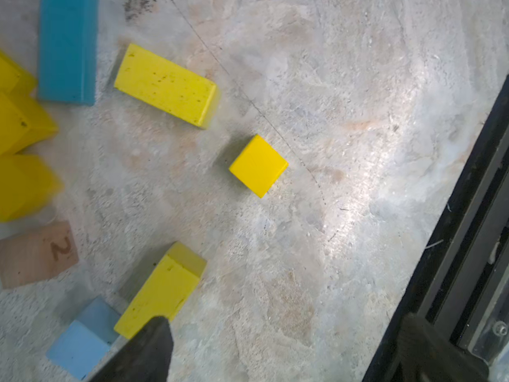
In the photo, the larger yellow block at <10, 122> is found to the left of the gripper.
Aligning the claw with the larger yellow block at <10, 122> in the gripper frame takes 17.0 centimetres to the left and 3.3 centimetres up.
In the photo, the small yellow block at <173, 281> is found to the left of the gripper.
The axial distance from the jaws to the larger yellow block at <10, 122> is 10.2 centimetres.
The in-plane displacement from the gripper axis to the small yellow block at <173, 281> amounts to 7.5 centimetres to the left and 6.0 centimetres down.
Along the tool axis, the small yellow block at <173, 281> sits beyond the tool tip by 7.1 centimetres.
